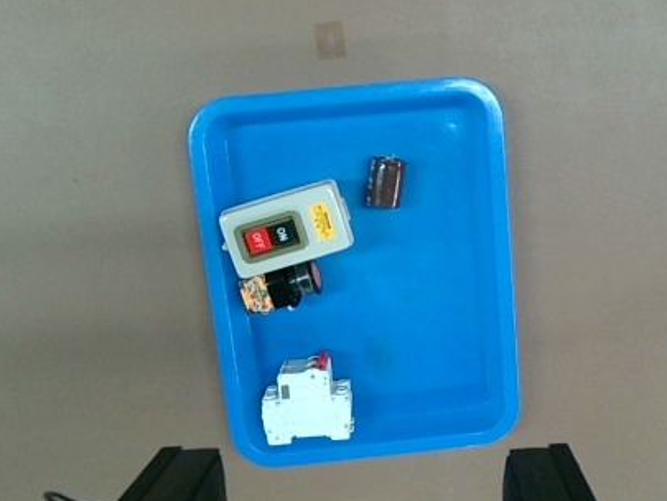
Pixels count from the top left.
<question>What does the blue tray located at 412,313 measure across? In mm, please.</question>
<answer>262</answer>
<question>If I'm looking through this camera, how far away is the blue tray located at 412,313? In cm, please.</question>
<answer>59.5</answer>
